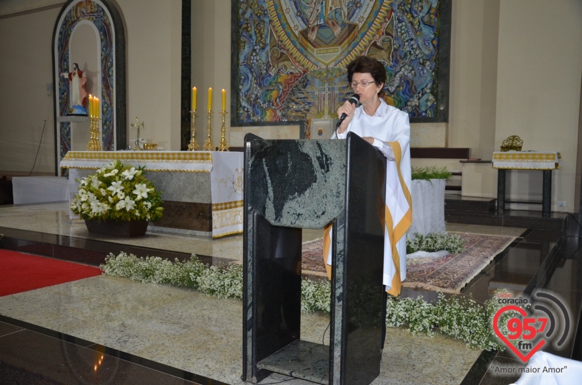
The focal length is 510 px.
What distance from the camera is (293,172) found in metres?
2.06

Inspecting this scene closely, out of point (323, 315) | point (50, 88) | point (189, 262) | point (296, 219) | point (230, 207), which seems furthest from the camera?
point (50, 88)

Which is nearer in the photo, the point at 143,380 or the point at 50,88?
the point at 143,380

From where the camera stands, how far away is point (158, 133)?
11188 millimetres

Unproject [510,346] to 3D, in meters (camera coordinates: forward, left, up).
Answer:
(2.51, -1.09, -0.77)

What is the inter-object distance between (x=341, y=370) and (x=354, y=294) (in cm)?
30

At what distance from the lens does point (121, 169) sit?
5930mm

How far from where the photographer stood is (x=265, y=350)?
2.29 meters

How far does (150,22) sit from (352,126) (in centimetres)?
1001

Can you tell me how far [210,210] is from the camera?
5.82 m

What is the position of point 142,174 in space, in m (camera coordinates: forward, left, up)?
(6.11, 1.80, 0.21)

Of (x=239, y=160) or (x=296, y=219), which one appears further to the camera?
(x=239, y=160)

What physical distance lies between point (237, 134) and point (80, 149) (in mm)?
4177

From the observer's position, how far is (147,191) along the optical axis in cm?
571

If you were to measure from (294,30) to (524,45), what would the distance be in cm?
451

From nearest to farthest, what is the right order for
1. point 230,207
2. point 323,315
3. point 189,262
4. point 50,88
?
point 323,315 → point 189,262 → point 230,207 → point 50,88

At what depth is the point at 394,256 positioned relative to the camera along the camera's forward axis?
2396mm

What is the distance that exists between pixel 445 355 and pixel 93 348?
1.83m

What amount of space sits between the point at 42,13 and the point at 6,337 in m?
13.0

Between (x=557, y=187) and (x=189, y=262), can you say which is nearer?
(x=189, y=262)

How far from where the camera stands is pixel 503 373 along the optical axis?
7.75 feet

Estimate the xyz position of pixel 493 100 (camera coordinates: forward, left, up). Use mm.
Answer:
(8828, -3542, 1599)

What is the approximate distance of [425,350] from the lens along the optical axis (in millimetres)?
2691
